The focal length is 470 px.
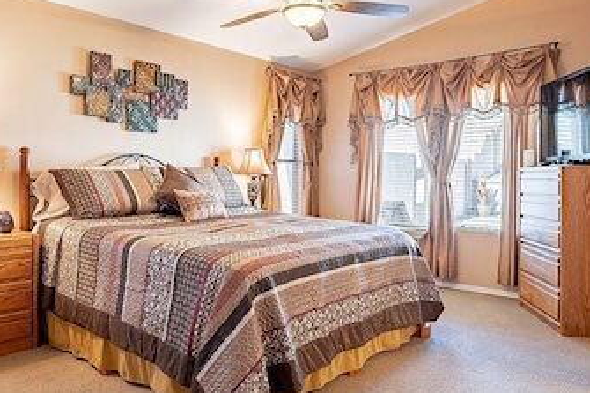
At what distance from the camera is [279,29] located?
471 cm

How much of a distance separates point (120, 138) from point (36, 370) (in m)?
2.09

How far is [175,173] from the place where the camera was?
381cm

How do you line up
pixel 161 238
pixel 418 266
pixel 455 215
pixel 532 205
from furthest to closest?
pixel 455 215 > pixel 532 205 > pixel 418 266 > pixel 161 238

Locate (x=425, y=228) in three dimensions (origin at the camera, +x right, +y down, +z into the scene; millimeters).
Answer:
(1375, 336, 5247)

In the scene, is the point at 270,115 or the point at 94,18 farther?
the point at 270,115

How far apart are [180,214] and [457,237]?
2.99 meters

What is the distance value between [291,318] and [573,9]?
397 centimetres

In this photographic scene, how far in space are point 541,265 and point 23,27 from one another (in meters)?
4.54

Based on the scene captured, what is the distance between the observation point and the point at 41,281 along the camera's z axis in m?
3.08

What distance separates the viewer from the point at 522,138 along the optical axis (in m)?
4.63

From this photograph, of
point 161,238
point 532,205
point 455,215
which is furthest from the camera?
point 455,215

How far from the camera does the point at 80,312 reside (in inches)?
110

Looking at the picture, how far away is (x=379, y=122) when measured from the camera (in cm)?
547

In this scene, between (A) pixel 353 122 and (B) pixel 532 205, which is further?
(A) pixel 353 122

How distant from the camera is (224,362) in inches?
80.1

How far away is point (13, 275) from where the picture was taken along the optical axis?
112 inches

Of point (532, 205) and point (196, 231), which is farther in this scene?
point (532, 205)

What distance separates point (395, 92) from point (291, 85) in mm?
1219

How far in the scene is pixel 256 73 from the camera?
537 cm

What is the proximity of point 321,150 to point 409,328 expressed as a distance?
123 inches

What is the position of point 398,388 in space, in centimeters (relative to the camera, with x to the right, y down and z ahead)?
(55, 106, 268)

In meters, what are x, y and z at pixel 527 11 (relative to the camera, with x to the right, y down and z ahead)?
(2.18, -1.77, 4.64)
